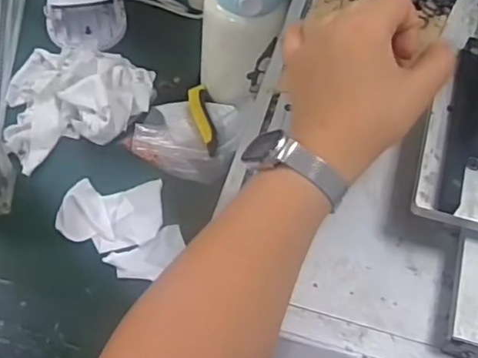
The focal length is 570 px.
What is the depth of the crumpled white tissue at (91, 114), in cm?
60.5
